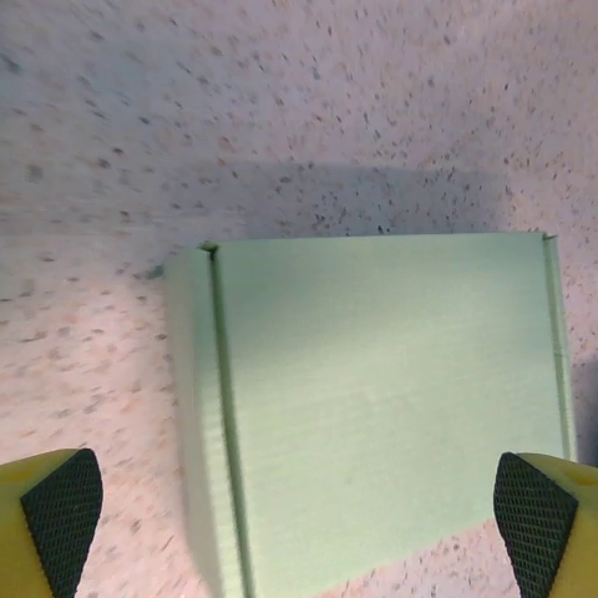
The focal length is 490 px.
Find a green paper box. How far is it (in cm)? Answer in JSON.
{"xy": [359, 376], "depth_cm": 14.8}
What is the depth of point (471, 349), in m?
0.17
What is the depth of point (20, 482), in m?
0.07
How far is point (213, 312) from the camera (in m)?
0.13
